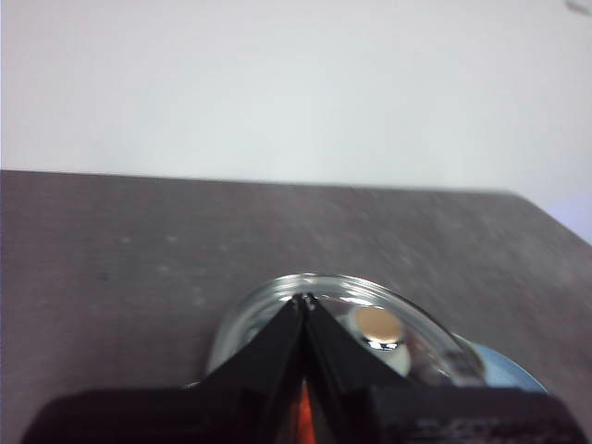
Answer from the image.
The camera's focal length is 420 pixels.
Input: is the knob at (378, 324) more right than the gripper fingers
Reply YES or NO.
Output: YES
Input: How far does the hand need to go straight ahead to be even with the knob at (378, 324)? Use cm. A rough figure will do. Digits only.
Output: 15
